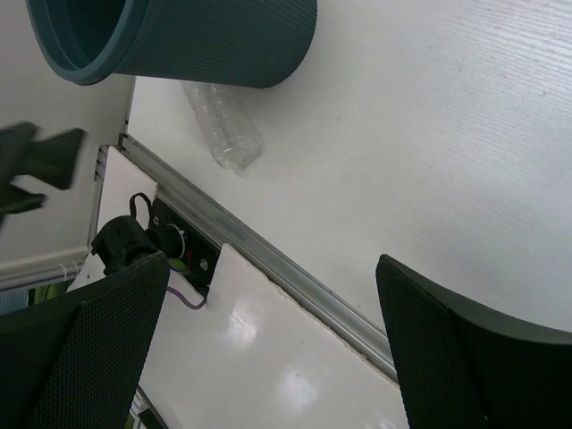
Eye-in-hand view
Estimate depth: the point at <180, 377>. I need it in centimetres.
approx. 71.4 cm

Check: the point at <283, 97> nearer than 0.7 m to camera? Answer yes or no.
yes

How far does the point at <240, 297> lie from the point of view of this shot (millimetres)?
approx. 565 mm

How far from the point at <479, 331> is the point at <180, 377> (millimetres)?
approx. 754 mm

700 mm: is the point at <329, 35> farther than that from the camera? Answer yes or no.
no

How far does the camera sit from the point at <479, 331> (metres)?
approx. 0.072 m

